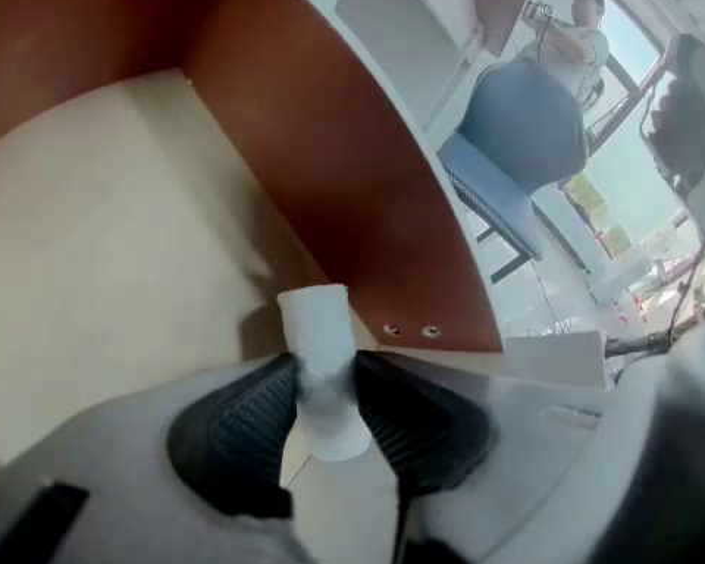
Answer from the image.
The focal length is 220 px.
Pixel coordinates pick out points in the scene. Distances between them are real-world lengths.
Judging from the image, how far is the point at (497, 160) from the point at (300, 389)? No need to be exact. Answer in a sentence.
It comes to 92 centimeters.

Say how far the small white cylinder at (325, 367) is from the point at (482, 127). No need to be exact. Tell me briefly.
approx 89 centimeters

From where this photo was taken, how far away is the small white cylinder at (325, 367)? No need to be exact. Answer in a sentence.
I'd estimate 11 centimeters.

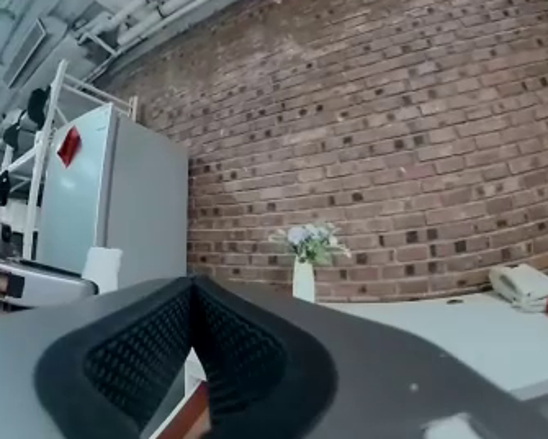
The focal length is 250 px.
Judging from the image, how far is the point at (36, 177) from the point at (239, 210)? No need to be exact. Answer in a sentence.
It comes to 105 centimeters.

Say how far the point at (421, 225) is from the point at (275, 256). No need to be exact. Tell me briefly.
approx 59 centimeters

From where this photo was taken, how far away is the point at (224, 153)? No need to be exact. Answer in a sentence.
I'd estimate 125 centimeters.

